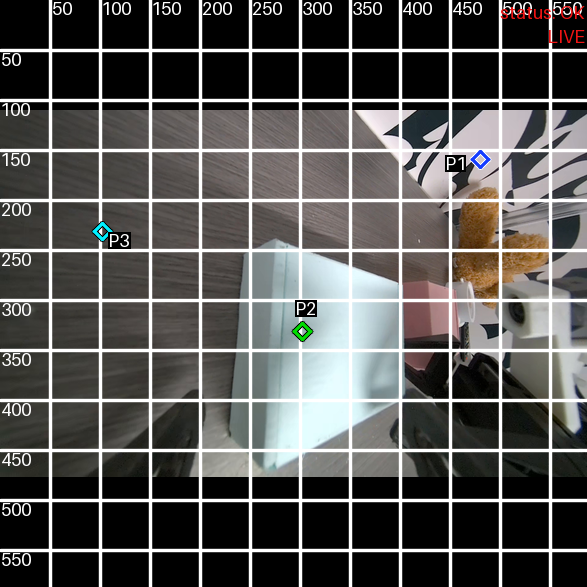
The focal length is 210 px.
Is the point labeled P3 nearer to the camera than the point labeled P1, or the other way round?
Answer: The closer one is the point labeled P3.
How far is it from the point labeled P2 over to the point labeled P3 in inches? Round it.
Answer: It's about 4 inches.
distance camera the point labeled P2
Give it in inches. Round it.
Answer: Maybe 4 inches.
